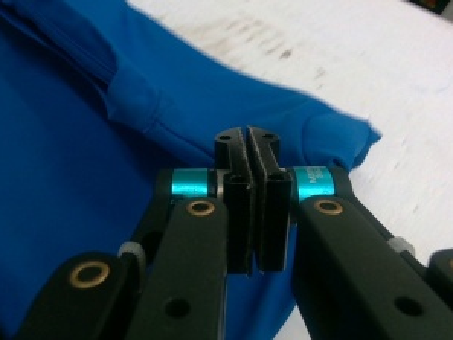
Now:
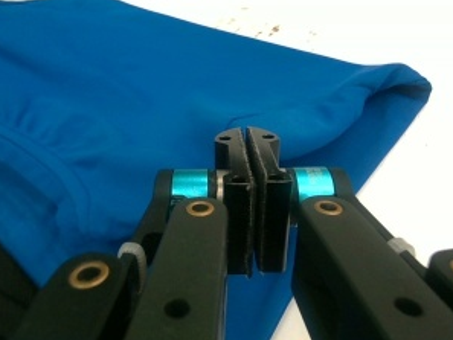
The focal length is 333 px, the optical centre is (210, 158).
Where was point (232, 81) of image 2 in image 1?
[246, 85]
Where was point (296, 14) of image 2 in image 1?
[307, 48]
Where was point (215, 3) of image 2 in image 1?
[230, 6]
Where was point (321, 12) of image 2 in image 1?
[329, 56]
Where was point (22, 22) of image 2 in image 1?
out of view
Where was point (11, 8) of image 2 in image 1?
out of view
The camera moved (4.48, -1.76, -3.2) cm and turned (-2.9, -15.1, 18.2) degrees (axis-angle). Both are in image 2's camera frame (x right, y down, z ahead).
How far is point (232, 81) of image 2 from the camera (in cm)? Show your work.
In image 1: (246, 85)
Lens distortion: small
Without the rotation = (246, 85) rotated by (2.9, 15.1, -18.2) degrees = (309, 40)
Parallax in x = 309 - 232 = 77 px
Pixels from centre = 309 - 210 = 99 px
Depth = (focal length · move right - pixels from centre · move ahead) / parallax = (333 · 4.48 - 99 · (-3.2)) / 77 = (1491.84 - (-316.8)) / 77 = 1808.64 / 77 = 23.5 cm
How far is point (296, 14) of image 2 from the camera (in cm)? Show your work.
In image 1: (307, 48)
Lens distortion: small
Without the rotation = (307, 48) rotated by (2.9, 15.1, -18.2) degrees = (365, -27)
Parallax in x = 365 - 296 = 69 px
Pixels from centre = 365 - 210 = 155 px
Depth = (focal length · move right - pixels from centre · move ahead) / parallax = (333 · 4.48 - 155 · (-3.2)) / 69 = (1491.84 - (-496)) / 69 = 1987.84 / 69 = 28.8 cm
